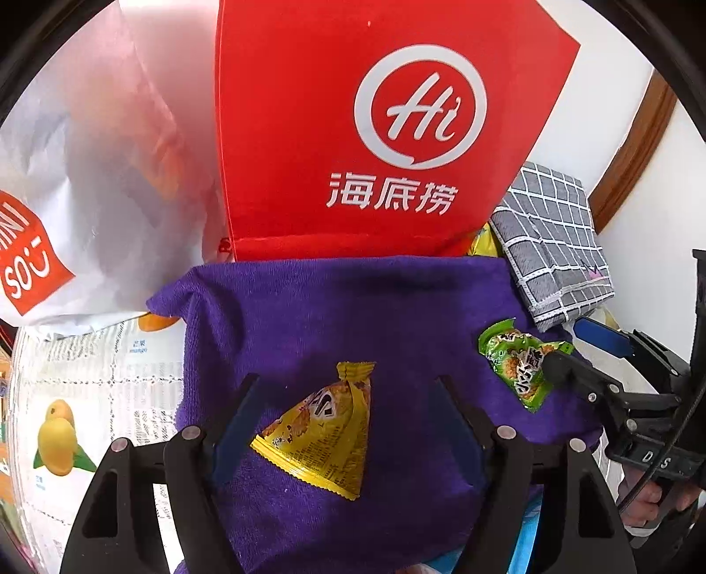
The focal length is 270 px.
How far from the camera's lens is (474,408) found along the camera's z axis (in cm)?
8.5

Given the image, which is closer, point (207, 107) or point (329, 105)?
point (329, 105)

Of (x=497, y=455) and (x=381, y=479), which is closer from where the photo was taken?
(x=497, y=455)

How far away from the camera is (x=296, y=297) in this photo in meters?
0.202

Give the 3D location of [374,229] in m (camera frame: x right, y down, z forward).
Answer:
(0.020, -0.058, 0.200)

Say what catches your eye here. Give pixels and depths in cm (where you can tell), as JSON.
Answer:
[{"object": "yellow snack", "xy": [324, 430], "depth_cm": 12.1}, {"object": "green snack", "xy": [519, 364], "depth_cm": 18.4}, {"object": "red bag", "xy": [375, 133], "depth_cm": 13.0}, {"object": "white plastic bag", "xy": [97, 176]}, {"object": "purple towel", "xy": [353, 309], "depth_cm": 21.5}]

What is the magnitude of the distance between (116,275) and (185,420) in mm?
99

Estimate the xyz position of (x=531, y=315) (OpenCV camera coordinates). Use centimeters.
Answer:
(18.3, 0.9, 22.4)

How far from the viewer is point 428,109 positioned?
119mm

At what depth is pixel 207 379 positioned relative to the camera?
5.65 inches

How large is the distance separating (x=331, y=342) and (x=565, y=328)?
0.259 meters

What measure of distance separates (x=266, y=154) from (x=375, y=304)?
0.465ft

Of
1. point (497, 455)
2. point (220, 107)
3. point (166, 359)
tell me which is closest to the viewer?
point (497, 455)

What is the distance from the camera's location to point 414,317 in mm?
224

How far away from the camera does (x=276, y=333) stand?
19.3 centimetres

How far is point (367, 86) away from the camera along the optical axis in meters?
0.104

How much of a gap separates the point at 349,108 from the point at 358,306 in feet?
0.478

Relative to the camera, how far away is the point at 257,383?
10.5 centimetres
